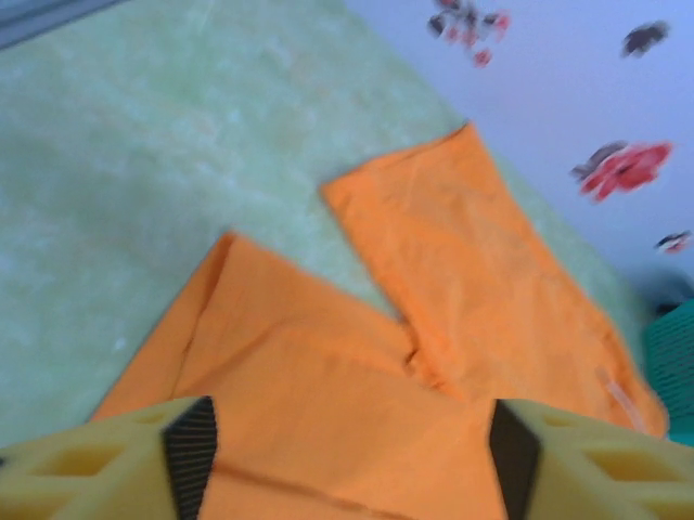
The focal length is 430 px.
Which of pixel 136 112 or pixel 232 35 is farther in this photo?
pixel 232 35

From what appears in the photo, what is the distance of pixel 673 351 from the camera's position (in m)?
0.595

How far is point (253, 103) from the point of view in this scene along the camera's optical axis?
40.0 cm

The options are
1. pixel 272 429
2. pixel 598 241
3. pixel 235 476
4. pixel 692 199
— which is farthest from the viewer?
pixel 598 241

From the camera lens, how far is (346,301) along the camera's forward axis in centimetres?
36.4

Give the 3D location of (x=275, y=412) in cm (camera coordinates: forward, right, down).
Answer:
(28.9, -4.8, 10.4)

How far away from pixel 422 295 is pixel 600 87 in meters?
0.376

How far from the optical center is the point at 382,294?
0.392 m

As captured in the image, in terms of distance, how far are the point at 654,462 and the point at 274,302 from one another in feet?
0.910

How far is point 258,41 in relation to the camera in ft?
1.448

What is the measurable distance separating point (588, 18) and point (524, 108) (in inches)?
4.90

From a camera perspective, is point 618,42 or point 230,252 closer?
point 230,252

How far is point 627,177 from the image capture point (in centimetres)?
60.3

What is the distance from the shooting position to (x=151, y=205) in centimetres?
30.1

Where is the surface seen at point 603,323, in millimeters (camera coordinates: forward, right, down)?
(607, 369, 92)

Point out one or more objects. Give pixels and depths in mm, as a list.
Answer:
- shorts (359, 368): 342 mm

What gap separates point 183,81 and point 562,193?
55.6cm

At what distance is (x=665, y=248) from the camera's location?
0.656 metres
